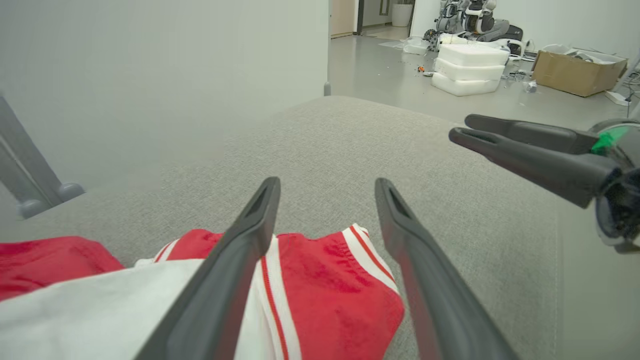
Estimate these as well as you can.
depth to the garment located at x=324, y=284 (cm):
16.5
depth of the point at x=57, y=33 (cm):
40.6
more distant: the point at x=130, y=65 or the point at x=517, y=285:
point at x=130, y=65
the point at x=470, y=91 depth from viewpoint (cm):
196.8
